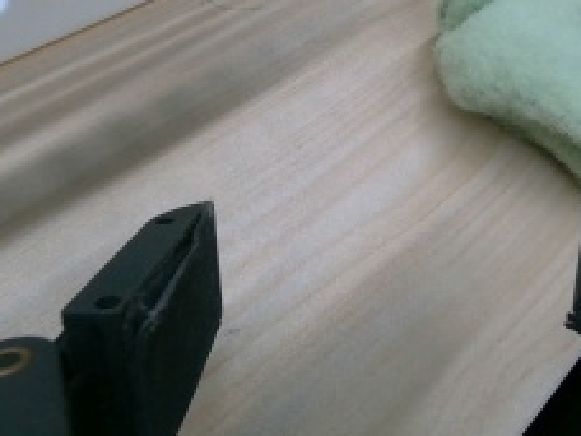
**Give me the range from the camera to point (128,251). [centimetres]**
About 8.0 centimetres.

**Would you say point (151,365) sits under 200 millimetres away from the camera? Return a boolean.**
True

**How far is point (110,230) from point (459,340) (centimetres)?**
About 8.0 centimetres.

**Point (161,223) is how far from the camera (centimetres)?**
About 8.9 centimetres.

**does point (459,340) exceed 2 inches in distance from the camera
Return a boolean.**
True

